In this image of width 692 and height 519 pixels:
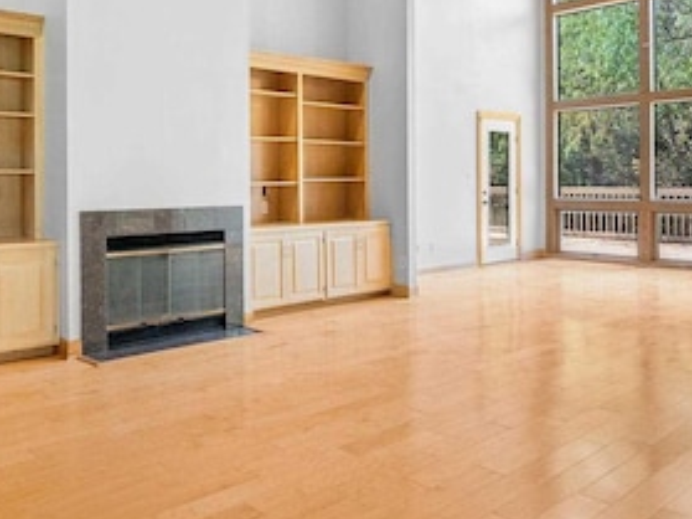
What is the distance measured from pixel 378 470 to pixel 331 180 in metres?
4.70

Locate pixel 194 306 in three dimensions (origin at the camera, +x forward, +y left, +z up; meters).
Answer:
(6.02, 1.27, -0.37)

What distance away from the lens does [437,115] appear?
9623mm

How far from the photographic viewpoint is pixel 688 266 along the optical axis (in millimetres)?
10297

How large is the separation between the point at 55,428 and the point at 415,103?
589 centimetres

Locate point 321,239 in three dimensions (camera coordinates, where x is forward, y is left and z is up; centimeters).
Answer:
(720, 27, 22)

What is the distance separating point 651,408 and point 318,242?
363 centimetres

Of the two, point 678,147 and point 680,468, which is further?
point 678,147

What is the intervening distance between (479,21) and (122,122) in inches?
248

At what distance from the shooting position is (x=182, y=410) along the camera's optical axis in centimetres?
409

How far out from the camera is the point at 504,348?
562 centimetres

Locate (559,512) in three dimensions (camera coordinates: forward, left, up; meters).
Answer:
(2.97, -0.79, -0.94)

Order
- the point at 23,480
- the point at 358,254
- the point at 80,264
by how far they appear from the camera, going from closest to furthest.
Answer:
1. the point at 23,480
2. the point at 80,264
3. the point at 358,254

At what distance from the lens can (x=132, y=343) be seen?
5.56 metres

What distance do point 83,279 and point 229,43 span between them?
2.35 m

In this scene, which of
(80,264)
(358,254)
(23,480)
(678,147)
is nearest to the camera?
(23,480)

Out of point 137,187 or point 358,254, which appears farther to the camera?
point 358,254

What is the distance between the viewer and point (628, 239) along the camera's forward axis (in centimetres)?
1092

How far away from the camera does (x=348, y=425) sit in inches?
153

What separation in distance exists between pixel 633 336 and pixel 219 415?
3.62m

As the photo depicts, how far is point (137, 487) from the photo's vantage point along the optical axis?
10.1 feet

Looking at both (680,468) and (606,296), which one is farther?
(606,296)

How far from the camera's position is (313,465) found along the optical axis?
3.36 metres
